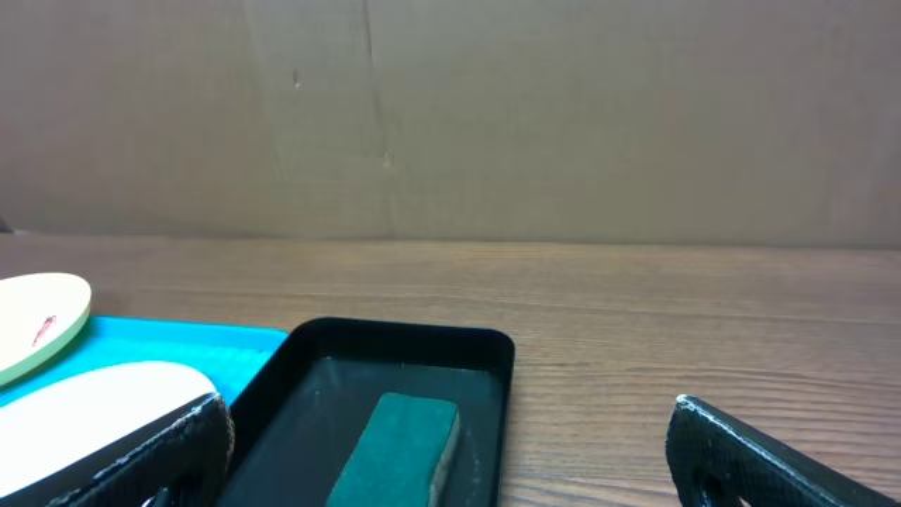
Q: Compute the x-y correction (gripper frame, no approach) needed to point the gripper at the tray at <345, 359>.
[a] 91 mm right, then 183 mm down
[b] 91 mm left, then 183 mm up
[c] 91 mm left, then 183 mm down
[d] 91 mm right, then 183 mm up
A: c
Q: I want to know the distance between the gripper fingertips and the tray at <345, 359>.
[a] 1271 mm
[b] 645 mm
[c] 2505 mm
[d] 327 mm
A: d
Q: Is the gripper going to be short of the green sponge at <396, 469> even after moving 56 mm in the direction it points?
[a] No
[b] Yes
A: b
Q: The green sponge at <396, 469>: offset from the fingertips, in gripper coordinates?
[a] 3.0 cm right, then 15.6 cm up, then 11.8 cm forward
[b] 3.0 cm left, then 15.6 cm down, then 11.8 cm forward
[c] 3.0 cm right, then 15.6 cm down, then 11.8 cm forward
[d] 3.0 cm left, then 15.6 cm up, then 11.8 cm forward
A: b
